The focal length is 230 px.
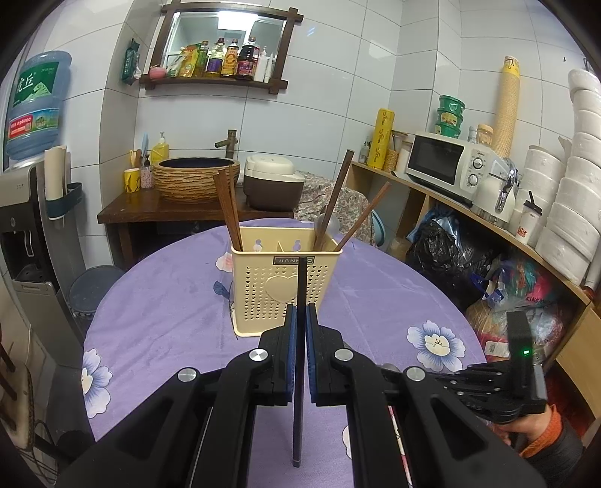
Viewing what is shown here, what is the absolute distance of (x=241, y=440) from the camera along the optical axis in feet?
0.14

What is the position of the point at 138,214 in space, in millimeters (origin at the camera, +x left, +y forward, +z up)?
(585, 673, 137)

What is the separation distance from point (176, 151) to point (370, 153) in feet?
3.50

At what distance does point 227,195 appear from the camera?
8.69 inches

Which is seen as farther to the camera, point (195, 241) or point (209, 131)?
point (209, 131)

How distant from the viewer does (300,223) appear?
2.380 ft

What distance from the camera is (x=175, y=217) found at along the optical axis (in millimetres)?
731

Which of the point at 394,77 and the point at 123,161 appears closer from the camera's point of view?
the point at 123,161

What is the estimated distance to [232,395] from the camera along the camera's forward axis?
0.06m

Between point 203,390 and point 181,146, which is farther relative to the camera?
point 181,146

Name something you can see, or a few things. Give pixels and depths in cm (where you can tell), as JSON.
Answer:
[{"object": "basin", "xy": [195, 178], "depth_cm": 72.6}, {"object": "rice cooker", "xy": [272, 181], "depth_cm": 76.7}, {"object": "microwave", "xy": [447, 164], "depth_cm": 81.3}, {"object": "cream utensil holder", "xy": [282, 285], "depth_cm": 29.9}, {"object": "water dispenser", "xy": [26, 240]}, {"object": "dark chopstick", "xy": [301, 280], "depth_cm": 14.2}]

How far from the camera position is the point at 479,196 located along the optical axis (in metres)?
0.63

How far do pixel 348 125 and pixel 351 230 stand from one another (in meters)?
1.21

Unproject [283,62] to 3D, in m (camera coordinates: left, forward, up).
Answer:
(0.096, 0.900, 0.995)

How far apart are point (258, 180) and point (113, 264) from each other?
744 mm

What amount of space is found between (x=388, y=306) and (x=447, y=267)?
0.45 meters

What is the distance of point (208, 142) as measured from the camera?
103.6 centimetres

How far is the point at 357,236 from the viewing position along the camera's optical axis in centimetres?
104.2
